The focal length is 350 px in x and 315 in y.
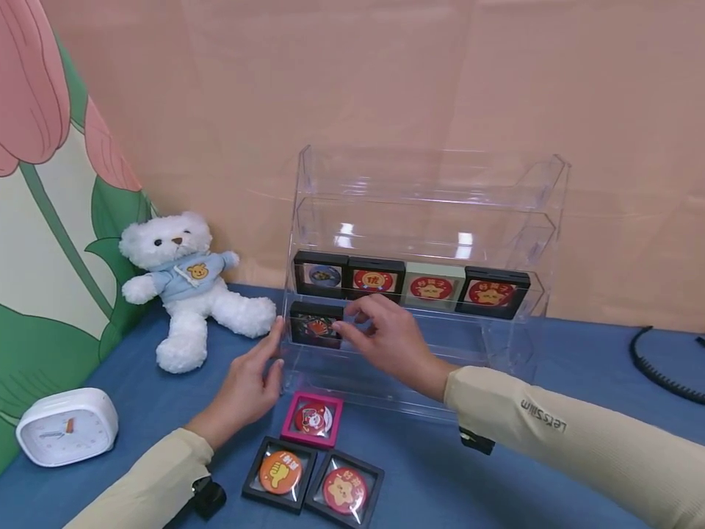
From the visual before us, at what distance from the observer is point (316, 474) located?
1.333 ft

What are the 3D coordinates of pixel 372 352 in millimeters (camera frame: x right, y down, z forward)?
(22, 111, 401)

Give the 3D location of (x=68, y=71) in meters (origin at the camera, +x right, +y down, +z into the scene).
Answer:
(-0.387, -0.293, 0.436)

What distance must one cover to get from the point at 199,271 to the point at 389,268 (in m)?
0.339

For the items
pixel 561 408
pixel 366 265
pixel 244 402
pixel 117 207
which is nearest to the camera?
pixel 561 408

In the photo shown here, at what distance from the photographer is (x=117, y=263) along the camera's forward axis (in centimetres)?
55.8

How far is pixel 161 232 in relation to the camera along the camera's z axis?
0.556 meters

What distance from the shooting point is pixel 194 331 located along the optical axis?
1.761ft

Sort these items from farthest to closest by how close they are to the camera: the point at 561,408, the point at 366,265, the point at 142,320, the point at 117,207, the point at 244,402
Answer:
the point at 142,320
the point at 117,207
the point at 366,265
the point at 244,402
the point at 561,408

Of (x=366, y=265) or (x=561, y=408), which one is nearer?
(x=561, y=408)

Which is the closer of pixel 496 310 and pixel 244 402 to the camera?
pixel 244 402

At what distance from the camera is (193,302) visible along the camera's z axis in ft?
1.894

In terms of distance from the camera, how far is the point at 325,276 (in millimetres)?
469

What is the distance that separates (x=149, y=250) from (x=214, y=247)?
0.150 metres

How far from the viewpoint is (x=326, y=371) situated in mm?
569

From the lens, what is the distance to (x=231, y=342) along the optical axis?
0.583 metres

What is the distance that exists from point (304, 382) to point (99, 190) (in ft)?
1.535

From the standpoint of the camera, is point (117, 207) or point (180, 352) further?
point (117, 207)

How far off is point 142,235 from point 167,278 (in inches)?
3.57

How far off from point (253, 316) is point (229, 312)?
5.0 centimetres

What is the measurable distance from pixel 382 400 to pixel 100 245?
1.678 feet

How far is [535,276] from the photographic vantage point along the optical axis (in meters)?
0.452

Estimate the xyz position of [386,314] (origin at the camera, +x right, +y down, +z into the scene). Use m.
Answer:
(0.037, 0.061, 0.390)
